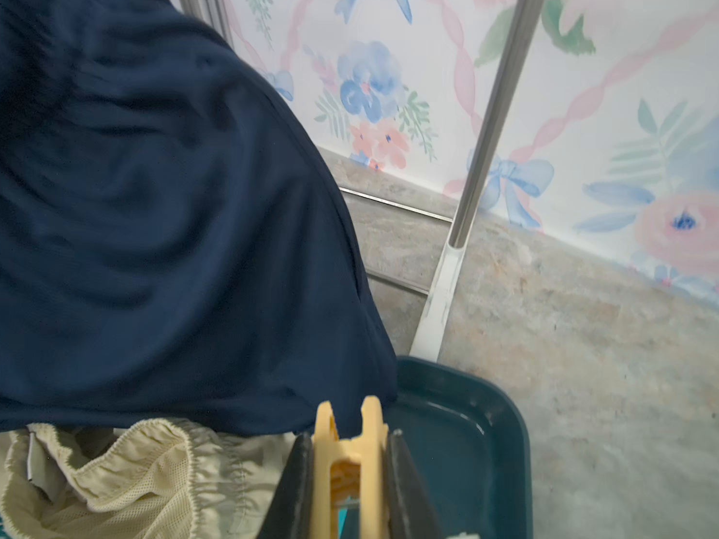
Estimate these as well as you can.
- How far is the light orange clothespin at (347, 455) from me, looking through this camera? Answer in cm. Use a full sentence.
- In this image, the depth of the light orange clothespin at (347, 455) is roughly 7.9 cm.
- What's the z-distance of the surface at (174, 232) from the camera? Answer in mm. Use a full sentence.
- The distance from the camera to the surface at (174, 232) is 164 mm.
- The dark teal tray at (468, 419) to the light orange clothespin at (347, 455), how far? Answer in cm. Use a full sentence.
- The vector from the dark teal tray at (468, 419) to the light orange clothespin at (347, 455) has a length of 34.2 cm.
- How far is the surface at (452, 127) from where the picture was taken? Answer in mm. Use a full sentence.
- Seen from the camera, the surface at (452, 127) lies at a depth of 597 mm.
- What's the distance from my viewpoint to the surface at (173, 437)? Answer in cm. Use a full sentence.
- The z-distance from the camera to the surface at (173, 437) is 21.8 cm.
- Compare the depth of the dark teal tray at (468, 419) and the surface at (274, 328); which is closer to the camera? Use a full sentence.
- Between the dark teal tray at (468, 419) and the surface at (274, 328), the lens is nearest to the surface at (274, 328).
